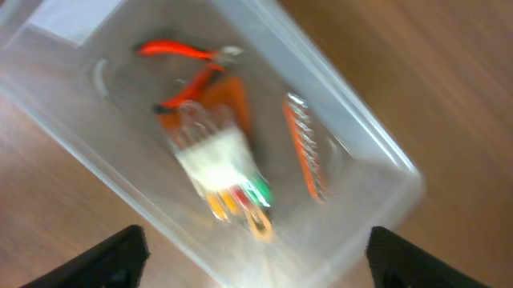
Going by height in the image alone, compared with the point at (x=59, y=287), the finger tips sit higher.
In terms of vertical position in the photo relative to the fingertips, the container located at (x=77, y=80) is further up.
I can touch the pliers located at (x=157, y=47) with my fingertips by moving 103 mm left, 50 mm up and 218 mm forward.
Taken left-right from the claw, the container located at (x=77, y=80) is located 195 mm left.
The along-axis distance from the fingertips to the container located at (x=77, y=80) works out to 213 mm.
